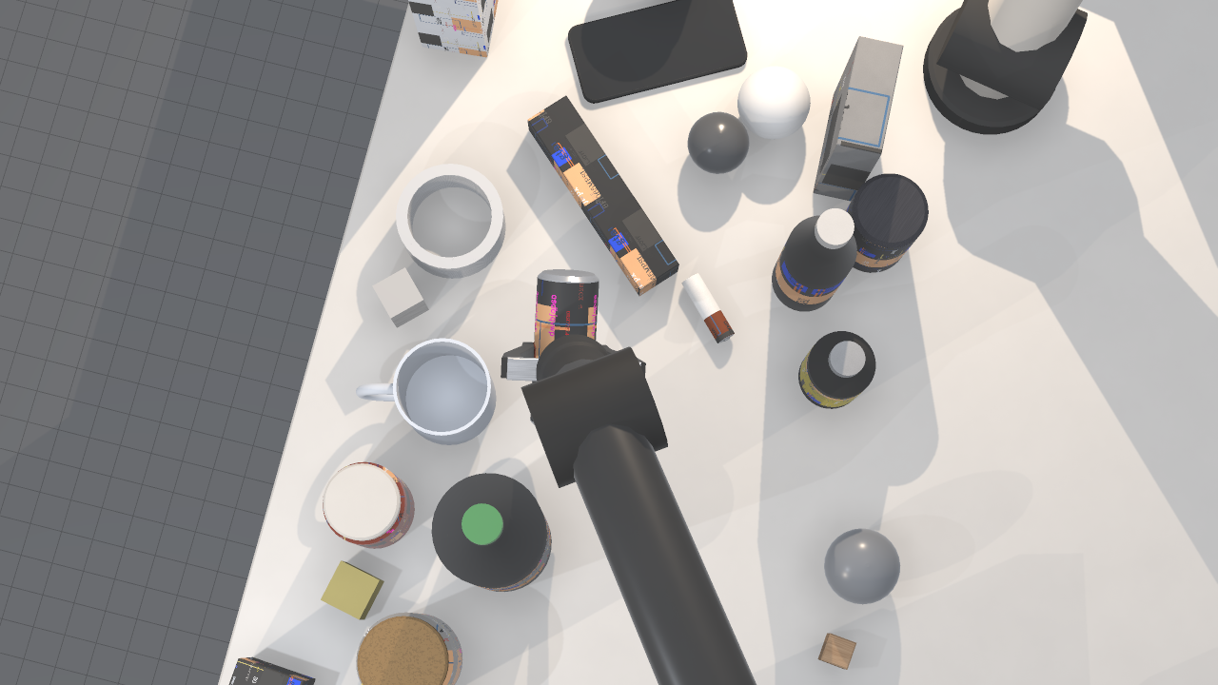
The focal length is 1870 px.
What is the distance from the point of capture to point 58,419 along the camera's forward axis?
8.250 feet

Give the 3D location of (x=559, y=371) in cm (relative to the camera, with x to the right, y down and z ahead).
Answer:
(-3.7, 2.2, 140.3)

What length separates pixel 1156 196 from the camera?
1741mm

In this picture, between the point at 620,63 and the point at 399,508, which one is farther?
the point at 620,63

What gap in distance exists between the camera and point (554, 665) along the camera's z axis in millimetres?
1673

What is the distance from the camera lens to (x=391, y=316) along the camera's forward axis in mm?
1666

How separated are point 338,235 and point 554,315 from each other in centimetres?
103.0

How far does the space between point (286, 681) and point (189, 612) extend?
3.023 feet

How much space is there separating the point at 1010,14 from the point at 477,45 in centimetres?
48.1

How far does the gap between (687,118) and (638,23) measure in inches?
3.98

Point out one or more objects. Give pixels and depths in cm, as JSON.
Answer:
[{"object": "can", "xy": [886, 220], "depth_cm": 161.2}, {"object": "jar", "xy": [368, 505], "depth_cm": 158.2}]

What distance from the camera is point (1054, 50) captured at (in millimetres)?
1609

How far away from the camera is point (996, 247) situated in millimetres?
1733

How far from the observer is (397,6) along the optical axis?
2.604 meters

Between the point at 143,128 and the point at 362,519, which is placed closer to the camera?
the point at 362,519

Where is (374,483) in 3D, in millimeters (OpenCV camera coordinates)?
(-198, 120, 1585)

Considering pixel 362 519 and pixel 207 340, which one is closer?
pixel 362 519

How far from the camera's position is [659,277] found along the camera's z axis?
5.551 ft
